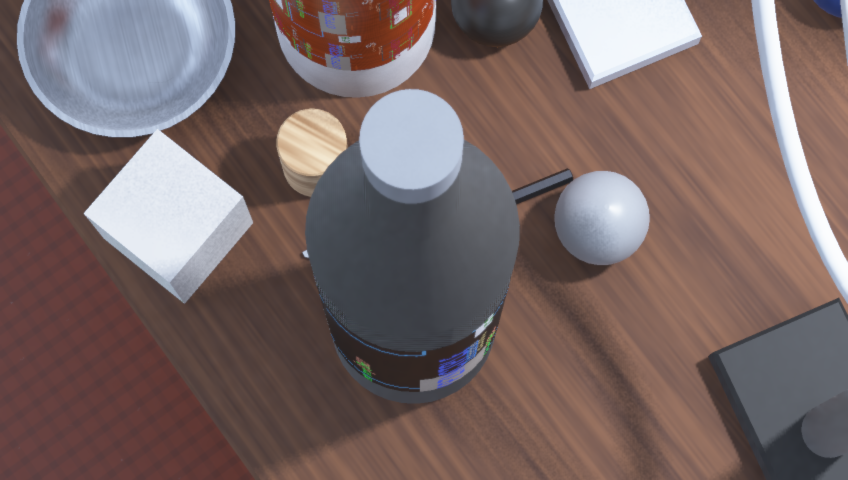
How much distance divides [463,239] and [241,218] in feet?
0.752

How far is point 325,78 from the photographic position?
2.592 ft

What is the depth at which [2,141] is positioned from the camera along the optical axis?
4.972 feet

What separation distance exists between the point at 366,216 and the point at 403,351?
92mm

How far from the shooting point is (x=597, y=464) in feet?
2.535

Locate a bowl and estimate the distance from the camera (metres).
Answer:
(124, 60), 0.810 metres

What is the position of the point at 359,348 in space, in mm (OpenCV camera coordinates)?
(-25, 42, 663)

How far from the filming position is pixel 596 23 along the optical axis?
803 millimetres

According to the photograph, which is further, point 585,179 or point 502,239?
point 585,179

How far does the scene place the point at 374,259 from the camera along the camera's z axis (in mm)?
566

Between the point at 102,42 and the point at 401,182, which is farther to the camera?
the point at 102,42

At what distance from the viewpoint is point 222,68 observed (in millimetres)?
790

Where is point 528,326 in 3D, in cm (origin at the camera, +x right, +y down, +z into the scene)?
(4.8, 4.0, 78.7)

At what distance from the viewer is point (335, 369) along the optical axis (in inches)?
30.78

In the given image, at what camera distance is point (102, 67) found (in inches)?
31.85

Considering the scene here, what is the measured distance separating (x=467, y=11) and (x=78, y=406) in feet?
2.587

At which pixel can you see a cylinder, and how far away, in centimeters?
(309, 147), 76.4 centimeters

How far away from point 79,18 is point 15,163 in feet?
2.380

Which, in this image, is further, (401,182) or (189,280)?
(189,280)
